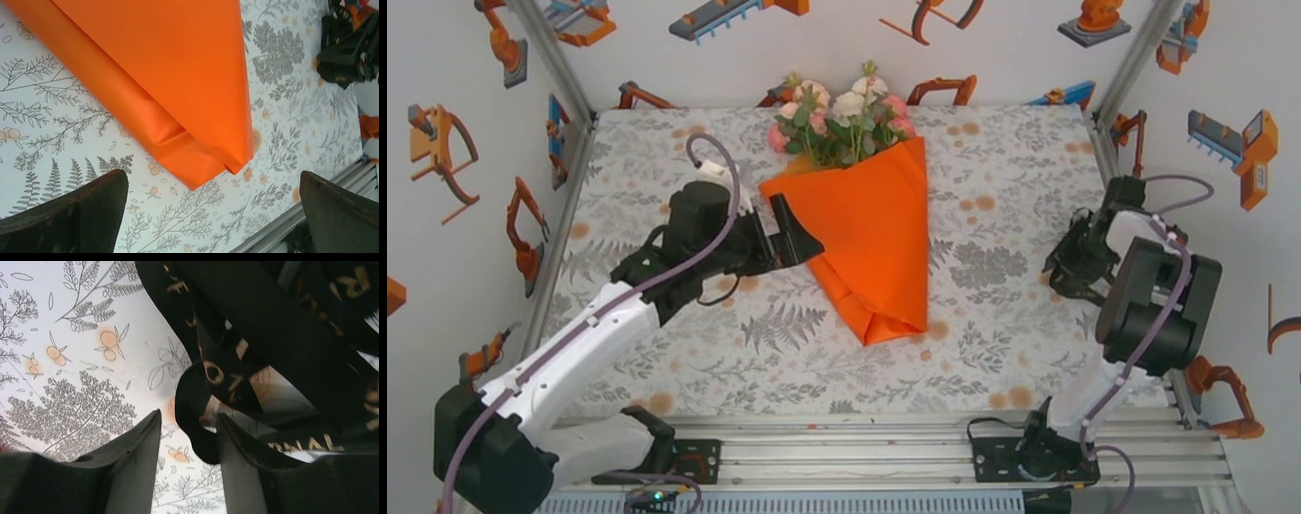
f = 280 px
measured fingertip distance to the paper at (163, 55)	17.9 centimetres
